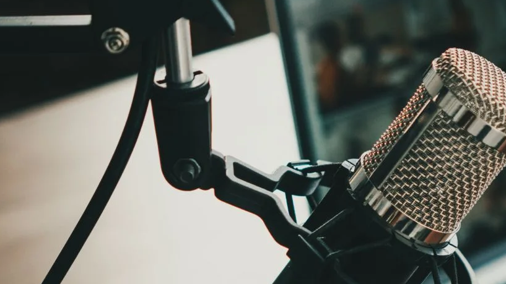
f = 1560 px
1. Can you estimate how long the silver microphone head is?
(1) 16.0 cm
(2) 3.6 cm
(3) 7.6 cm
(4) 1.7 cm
(3) 7.6 cm
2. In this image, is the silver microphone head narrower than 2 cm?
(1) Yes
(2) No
(2) No
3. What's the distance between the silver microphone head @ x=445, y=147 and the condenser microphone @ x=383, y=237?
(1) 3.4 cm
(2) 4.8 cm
(2) 4.8 cm
